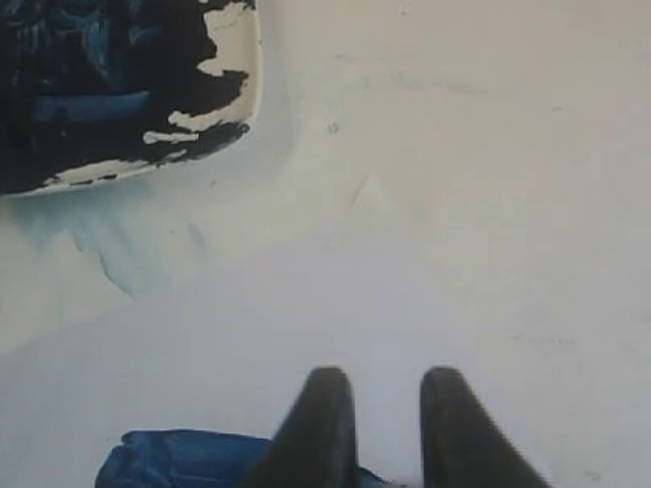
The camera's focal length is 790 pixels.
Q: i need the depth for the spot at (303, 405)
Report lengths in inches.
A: 4.2 in, roughly.
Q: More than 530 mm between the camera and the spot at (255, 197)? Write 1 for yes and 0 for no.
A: 0
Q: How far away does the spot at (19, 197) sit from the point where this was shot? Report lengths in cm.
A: Close to 39.1 cm.
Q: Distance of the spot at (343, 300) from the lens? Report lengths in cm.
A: It's roughly 36.9 cm from the lens.
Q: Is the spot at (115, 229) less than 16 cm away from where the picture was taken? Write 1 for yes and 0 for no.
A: 0
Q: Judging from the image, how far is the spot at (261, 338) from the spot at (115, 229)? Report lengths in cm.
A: It comes to 9.0 cm.
